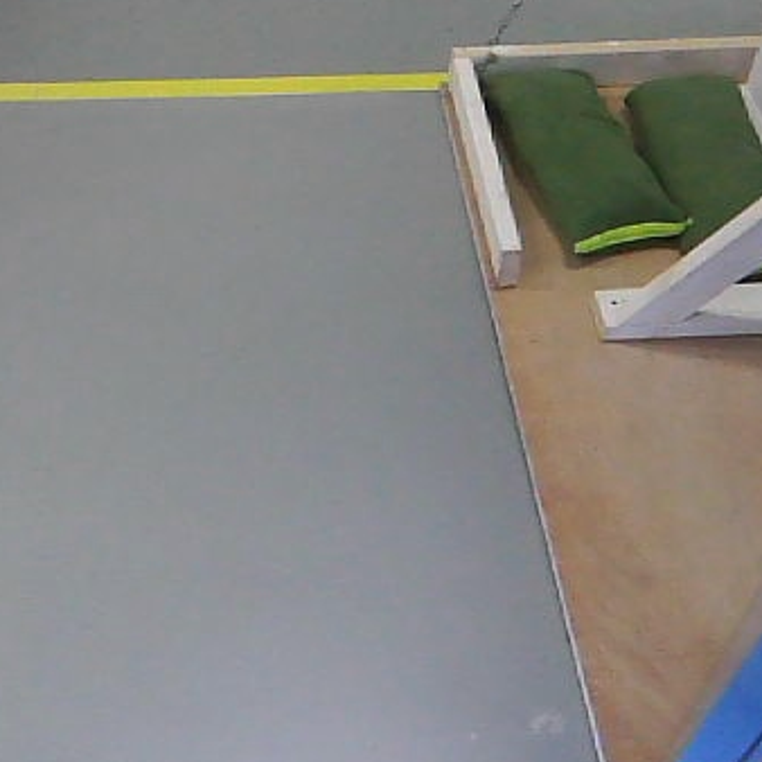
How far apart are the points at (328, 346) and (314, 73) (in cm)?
70.6
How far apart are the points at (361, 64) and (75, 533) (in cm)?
115.4
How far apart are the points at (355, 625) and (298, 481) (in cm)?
23.2
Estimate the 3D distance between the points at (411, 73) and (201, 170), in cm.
48.4
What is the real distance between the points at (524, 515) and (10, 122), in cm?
121.3
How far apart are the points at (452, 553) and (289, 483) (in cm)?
24.5
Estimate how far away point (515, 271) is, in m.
1.754
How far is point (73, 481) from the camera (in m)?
1.548
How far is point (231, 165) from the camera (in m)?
1.981
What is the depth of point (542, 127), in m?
1.889
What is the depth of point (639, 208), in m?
1.775
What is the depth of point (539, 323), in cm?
171.4
